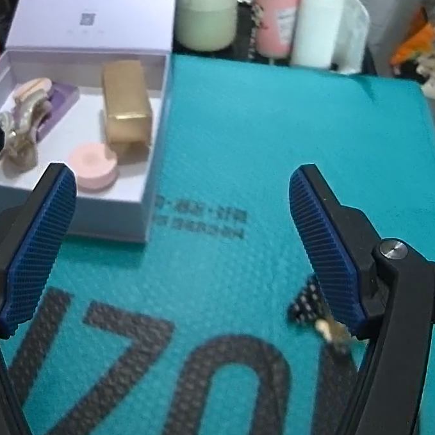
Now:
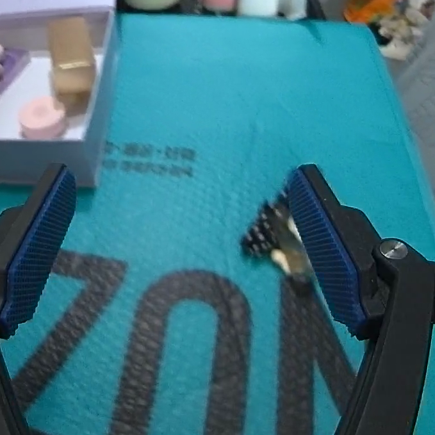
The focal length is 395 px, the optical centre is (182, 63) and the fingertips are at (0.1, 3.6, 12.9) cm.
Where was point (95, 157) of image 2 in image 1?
[146, 212]
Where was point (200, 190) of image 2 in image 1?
[250, 254]
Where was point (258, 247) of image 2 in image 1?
[304, 317]
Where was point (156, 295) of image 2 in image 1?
[203, 357]
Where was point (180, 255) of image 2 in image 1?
[227, 319]
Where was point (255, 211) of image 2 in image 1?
[303, 280]
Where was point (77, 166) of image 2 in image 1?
[128, 218]
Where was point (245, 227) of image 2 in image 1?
[292, 295]
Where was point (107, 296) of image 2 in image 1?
[154, 356]
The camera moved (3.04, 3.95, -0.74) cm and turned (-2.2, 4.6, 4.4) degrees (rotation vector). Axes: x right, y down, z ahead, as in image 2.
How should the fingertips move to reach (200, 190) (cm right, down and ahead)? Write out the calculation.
Match in image 1: (250, 254)
Lens distortion: too large to triangulate
Depth ≈ 32.7 cm
Right of the camera ≈ 1.5 cm
Down from the camera ≈ 10.9 cm
Offset = (right, down, depth) − fingertips = (1.5, 10.9, 32.7) − (0.1, 3.6, 12.9) = (1.4, 7.3, 19.8) cm
Between the fingers? no
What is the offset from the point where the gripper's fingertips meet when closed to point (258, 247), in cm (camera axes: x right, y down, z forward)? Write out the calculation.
Match in image 1: (304, 317)
Lens distortion: too large to triangulate
Depth ≈ 26.6 cm
Right of the camera ≈ 5.6 cm
Down from the camera ≈ 13.6 cm
Offset = (right, down, depth) − fingertips = (5.6, 13.6, 26.6) − (0.1, 3.6, 12.9) = (5.5, 10.0, 13.7) cm
Between the fingers? no
